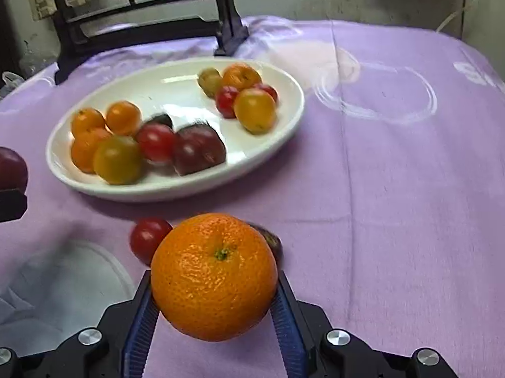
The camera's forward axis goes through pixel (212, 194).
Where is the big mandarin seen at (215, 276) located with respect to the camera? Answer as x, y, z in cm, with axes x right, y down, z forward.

(0.0, 2.4, 9.6)

